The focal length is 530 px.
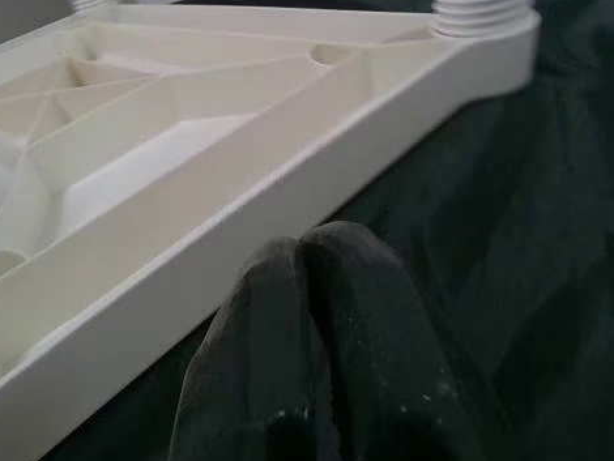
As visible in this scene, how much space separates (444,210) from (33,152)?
0.687 ft

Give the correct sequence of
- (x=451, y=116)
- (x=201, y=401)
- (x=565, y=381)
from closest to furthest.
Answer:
(x=201, y=401) < (x=565, y=381) < (x=451, y=116)

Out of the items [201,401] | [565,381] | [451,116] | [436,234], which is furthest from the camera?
[451,116]

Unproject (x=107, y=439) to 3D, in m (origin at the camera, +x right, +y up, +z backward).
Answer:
(-0.055, -0.058, -0.144)

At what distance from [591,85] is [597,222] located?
0.102 m

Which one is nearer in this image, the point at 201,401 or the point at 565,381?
the point at 201,401

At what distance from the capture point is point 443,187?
0.668 feet

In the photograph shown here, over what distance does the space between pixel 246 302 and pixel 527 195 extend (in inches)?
6.18

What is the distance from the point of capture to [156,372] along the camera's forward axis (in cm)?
16.2

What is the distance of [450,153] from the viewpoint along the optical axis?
219 millimetres

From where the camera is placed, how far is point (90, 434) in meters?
0.148

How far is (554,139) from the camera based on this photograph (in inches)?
8.76

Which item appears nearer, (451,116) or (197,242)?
(197,242)

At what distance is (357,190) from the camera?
215 mm

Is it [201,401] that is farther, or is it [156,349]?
[156,349]

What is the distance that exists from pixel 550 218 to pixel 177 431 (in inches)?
6.32

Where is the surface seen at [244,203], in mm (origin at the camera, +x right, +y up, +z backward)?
(-20, 9, -165)

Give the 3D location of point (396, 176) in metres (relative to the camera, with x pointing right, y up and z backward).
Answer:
(0.036, 0.022, -0.216)

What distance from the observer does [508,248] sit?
0.586 ft

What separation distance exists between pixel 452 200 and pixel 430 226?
0.055 ft

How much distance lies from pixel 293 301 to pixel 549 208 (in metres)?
0.149

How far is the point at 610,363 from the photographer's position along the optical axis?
14.4 centimetres

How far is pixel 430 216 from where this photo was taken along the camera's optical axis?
19.3 centimetres
